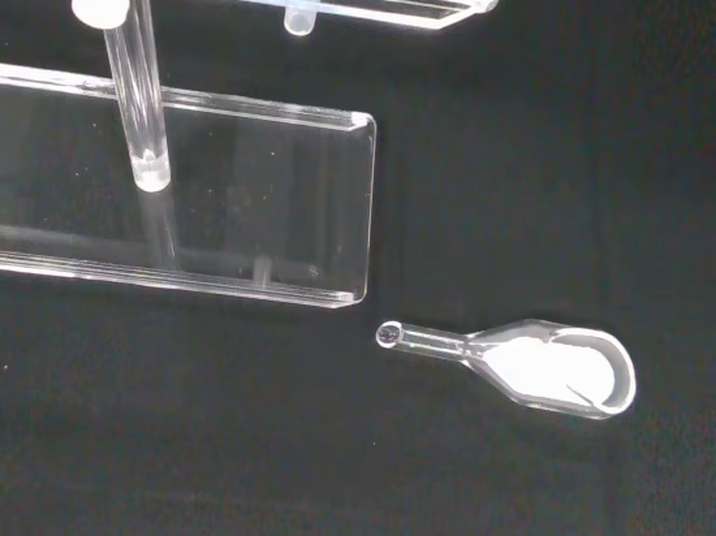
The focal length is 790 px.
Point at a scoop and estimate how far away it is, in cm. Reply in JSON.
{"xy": [557, 367], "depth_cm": 33.7}
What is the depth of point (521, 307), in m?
0.353
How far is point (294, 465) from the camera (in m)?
0.315
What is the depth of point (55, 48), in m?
0.384
